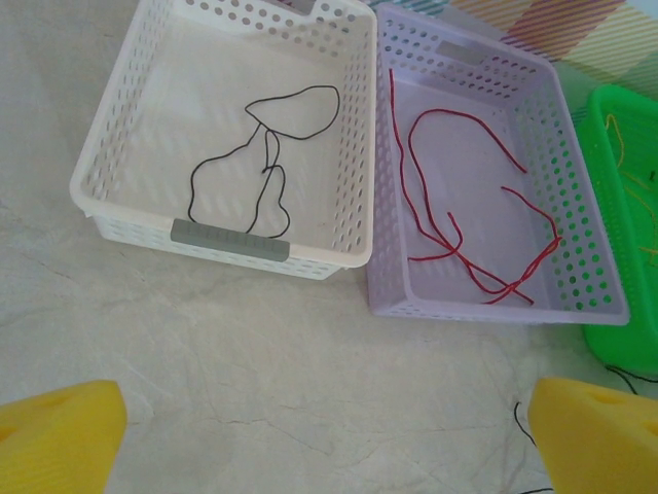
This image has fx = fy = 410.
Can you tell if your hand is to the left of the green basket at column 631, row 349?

Yes

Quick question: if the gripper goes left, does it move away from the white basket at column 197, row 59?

No

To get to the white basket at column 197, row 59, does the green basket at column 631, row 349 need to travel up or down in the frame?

up

